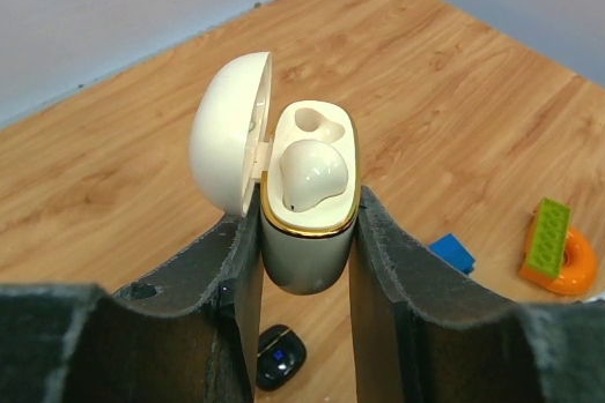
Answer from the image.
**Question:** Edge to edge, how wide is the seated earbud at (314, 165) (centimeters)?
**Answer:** 1.5 cm

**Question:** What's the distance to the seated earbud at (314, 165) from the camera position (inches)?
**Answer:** Looks like 4.3 in.

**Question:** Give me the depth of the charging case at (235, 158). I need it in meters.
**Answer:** About 0.102 m.

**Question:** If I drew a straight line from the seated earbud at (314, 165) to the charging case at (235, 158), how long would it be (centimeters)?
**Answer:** Roughly 1.7 cm.

